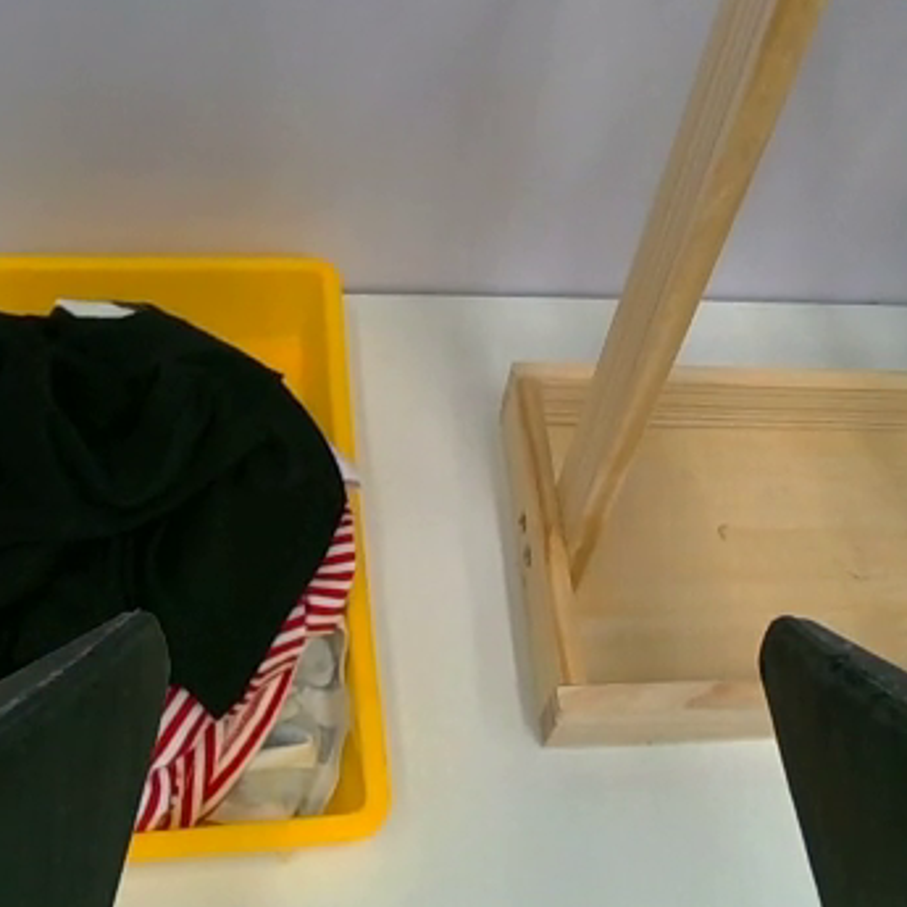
Would the gripper fingertips undershoot the red-and-white striped cloth located at (203, 750) given a forward move of 30 cm? Format: JSON
Answer:
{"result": false}
To be centred horizontally in the shot, must the red-and-white striped cloth located at (203, 750) move to the right or to the left? Format: JSON
Answer:
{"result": "right"}
Based on this photo, does the end effector appear left of the black garment located at (80, 469)? Format: JSON
Answer:
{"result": false}
In image coordinates, must the black garment located at (80, 469) move up or down to reach the red-and-white striped cloth located at (203, 750)? Format: JSON
Answer:
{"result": "down"}
